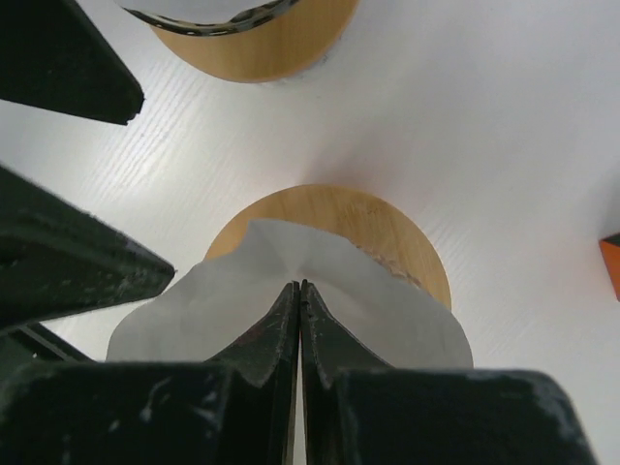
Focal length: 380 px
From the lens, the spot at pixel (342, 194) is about 16.5 centimetres away.
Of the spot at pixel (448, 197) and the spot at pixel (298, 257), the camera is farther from the spot at pixel (448, 197).
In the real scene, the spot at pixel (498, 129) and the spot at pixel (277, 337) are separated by 26.7 centimetres, point to point.
